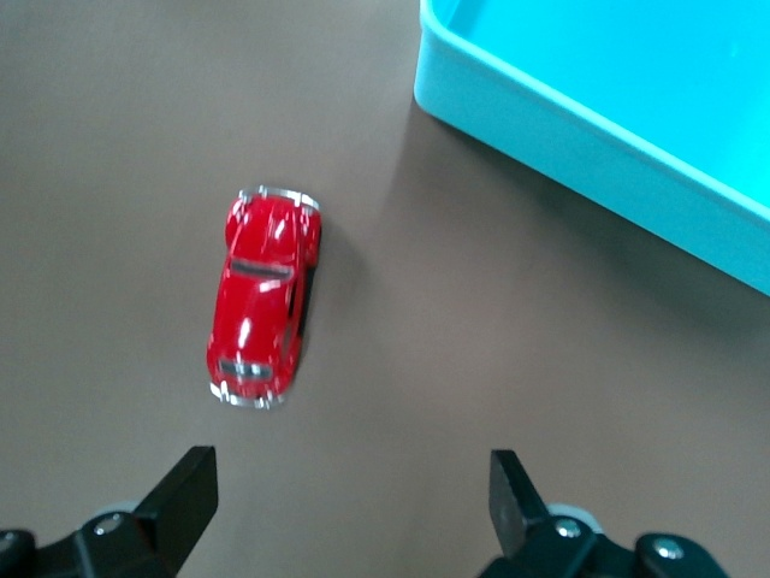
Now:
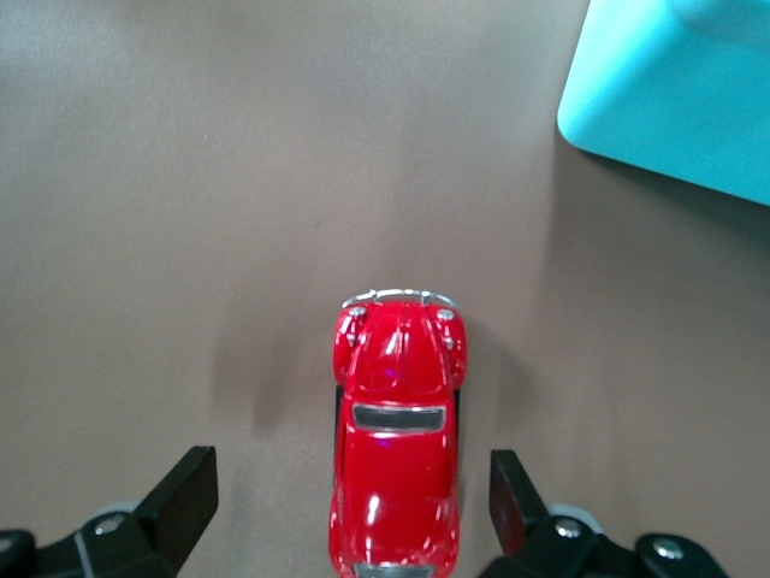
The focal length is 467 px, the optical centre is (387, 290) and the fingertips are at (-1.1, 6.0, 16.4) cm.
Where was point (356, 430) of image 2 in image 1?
[231, 275]
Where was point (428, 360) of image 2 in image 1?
[288, 237]
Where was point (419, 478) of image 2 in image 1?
[267, 311]
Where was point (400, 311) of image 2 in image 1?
[275, 203]
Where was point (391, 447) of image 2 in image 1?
[252, 286]
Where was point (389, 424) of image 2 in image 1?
[253, 273]
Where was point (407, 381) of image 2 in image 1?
[270, 247]
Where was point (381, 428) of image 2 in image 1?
[248, 275]
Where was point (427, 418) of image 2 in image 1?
[280, 272]
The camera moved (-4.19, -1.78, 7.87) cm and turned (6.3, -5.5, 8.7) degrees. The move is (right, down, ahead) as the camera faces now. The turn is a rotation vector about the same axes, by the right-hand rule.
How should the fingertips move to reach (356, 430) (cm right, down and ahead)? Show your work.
Match in image 1: (231, 275)
Lens distortion: small
With the camera's turn undone = (231, 275) rotated by (-6.3, 5.5, -8.7) degrees = (282, 346)
Disparity in y = 346 - 430 = -84 px
Pixels from centre = 346 - 290 = 56 px
Depth = (focal length · move down - pixels from centre · move ahead) / disparity = (467 · (-1.78) - 56 · 7.87) / (-84) = (-831.26 - 440.72) / (-84) = -1271.98 / (-84) = 15.1 cm
Right of the camera = (x - centre x) · depth / focal length = (356 - 387) · 15.1 / 467 = -1.0 cm
Down from the camera = (y - centre y) · depth / focal length = (430 - 290) · 15.1 / 467 = 4.5 cm
Offset = (right, down, depth) - fingertips = (-1.0, 4.5, 15.1) - (-1.1, 6.0, 16.4) = (0.1, -1.5, -1.3) cm
If I closed now, would that point be between the fingertips? maybe
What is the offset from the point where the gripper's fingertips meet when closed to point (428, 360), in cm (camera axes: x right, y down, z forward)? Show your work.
Match in image 1: (288, 237)
Lens distortion: small
With the camera's turn undone = (288, 237) rotated by (-6.3, 5.5, -8.7) degrees = (331, 301)
Disparity in x = 331 - 428 = -97 px
Pixels from centre = 331 - 387 = -56 px
Depth = (focal length · move right - pixels from centre · move ahead) / disparity = (467 · (-4.19) - (-56) · 7.87) / (-97) = (-1956.73 - (-440.72)) / (-97) = -1516.01 / (-97) = 15.6 cm
Right of the camera = (x - centre x) · depth / focal length = (428 - 387) · 15.6 / 467 = 1.4 cm
Down from the camera = (y - centre y) · depth / focal length = (360 - 290) · 15.6 / 467 = 2.3 cm
Offset = (right, down, depth) - fingertips = (1.4, 2.3, 15.6) - (-1.1, 6.0, 16.4) = (2.5, -3.7, -0.8) cm
If I closed now, would that point be between the fingertips? no
